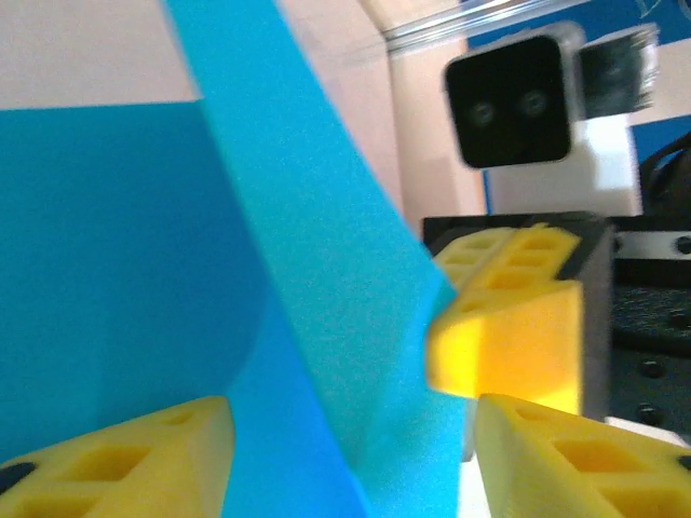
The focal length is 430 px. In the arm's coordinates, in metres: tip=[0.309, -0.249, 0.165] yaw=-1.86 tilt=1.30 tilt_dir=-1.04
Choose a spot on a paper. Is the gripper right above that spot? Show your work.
Paper: pixel (323, 323)
Going straight down, the gripper lands at: (353, 416)
Offset right in the image ≈ -0.023 m
Offset up in the image ≈ 0.017 m
Image right, in the arm's axes = (cos(yaw), sin(yaw)) = (cos(-1.86), sin(-1.86)) = (-0.285, -0.958)
Image up, in the arm's axes = (-sin(yaw), cos(yaw)) = (0.958, -0.285)
Move = offset right × image right + offset up × image up = -0.023 × (-0.285, -0.958) + 0.017 × (0.958, -0.285) = (0.023, 0.017) m
Goal = tip + move = (0.309, -0.249) + (0.023, 0.017) = (0.332, -0.232) m
Distance to move = √(0.023² + 0.017²) = 0.029 m
Lined up (within 0.02 m)? 0.029 ≥ 0.02, so no
